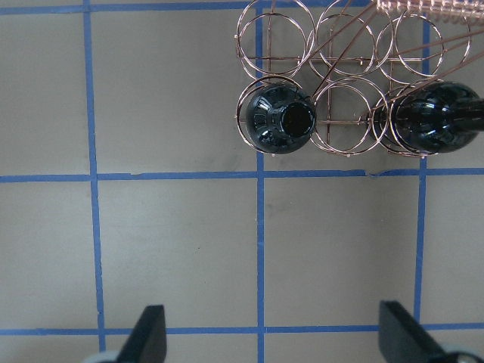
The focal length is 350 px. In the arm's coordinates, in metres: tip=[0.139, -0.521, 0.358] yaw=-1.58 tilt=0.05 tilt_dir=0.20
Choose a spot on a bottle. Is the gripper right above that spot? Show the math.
Bottle: pixel (281, 111)
Going straight down, the gripper lands at: (255, 211)
Gap right in the image ≈ 0.015 m
Gap up in the image ≈ 0.105 m
Image right, in the arm's axes = (cos(yaw), sin(yaw)) = (cos(-1.58), sin(-1.58)) = (-0.009, -1.000)
Image up, in the arm's axes = (-sin(yaw), cos(yaw)) = (1.000, -0.009)
Move = gap right * image right + gap up * image up = 0.015 * (-0.009, -1.000) + 0.105 * (1.000, -0.009) = (0.105, -0.016) m
Target = tip + move = (0.139, -0.521) + (0.105, -0.016) = (0.244, -0.537) m
Length of the move = sqrt(0.105^2 + (-0.016)^2) = 0.106 m
Lined up (within 0.02 m)? 0.106 >= 0.02, so no
